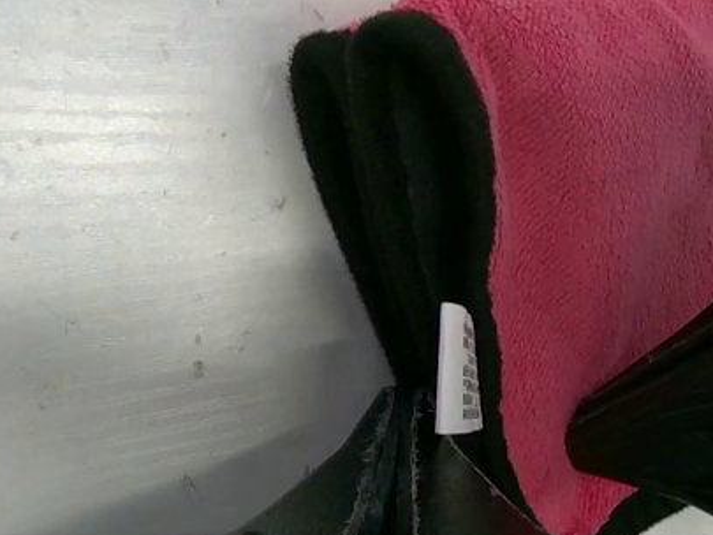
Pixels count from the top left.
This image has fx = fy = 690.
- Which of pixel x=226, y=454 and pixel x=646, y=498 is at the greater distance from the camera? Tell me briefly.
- That would be pixel x=646, y=498.
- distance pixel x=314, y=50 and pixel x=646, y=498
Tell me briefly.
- Approximately 13.9 cm.
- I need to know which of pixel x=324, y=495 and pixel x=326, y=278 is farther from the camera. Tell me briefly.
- The farther one is pixel x=326, y=278.
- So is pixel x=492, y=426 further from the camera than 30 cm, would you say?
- No
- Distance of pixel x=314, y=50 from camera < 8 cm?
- No
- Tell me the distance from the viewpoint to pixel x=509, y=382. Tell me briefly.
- 14.9 cm or so.
